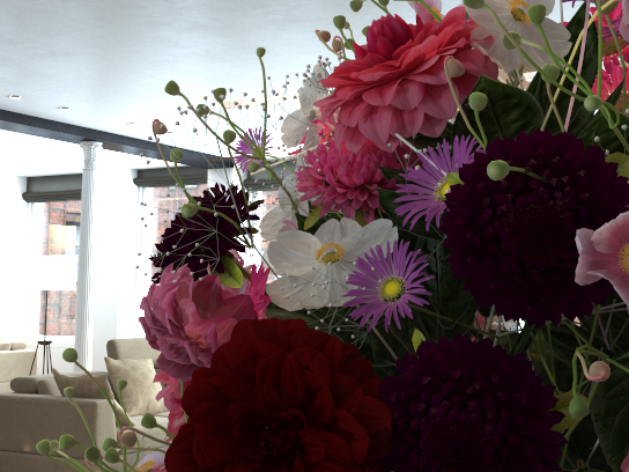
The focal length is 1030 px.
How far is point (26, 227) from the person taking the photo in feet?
49.3

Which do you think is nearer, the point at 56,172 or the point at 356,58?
the point at 356,58

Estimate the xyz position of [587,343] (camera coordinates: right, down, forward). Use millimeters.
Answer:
(151, 59, 562)

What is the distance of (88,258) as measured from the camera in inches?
425

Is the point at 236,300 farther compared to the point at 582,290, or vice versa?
the point at 236,300

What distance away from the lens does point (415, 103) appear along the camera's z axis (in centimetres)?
47

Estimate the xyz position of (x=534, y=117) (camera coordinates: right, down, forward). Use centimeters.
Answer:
(11, -6, 49)

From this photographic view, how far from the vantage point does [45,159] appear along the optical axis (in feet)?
42.8

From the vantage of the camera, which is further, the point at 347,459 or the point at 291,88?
the point at 291,88

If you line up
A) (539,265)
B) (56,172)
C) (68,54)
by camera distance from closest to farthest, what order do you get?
1. (539,265)
2. (68,54)
3. (56,172)

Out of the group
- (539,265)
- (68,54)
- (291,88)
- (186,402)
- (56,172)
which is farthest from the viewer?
(56,172)

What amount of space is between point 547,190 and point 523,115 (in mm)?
122

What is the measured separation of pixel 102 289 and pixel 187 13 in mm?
8065

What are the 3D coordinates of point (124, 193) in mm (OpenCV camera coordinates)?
(-2524, -568, 13767)

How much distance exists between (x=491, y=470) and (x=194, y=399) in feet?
0.40

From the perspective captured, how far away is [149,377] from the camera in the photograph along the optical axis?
8.02m

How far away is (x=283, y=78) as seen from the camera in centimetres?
806

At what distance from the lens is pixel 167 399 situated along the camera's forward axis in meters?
0.65

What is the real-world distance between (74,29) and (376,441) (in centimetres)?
666

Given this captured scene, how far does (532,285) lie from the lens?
383 mm

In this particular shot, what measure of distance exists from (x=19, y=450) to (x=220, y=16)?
3262 mm

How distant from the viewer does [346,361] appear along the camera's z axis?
0.42m

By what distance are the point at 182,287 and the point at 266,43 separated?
6.64 metres
